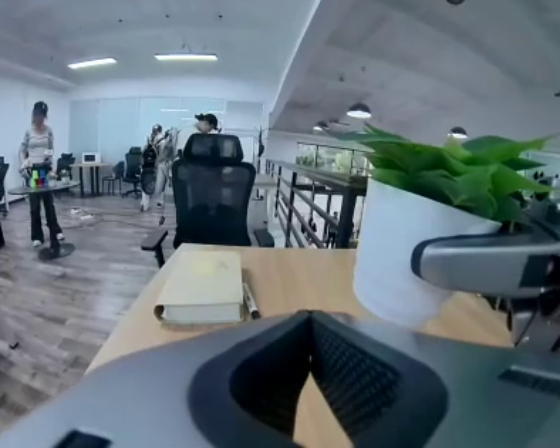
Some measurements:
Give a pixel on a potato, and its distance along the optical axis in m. I don't see a potato.
Locate a white pot with one point. (392, 219)
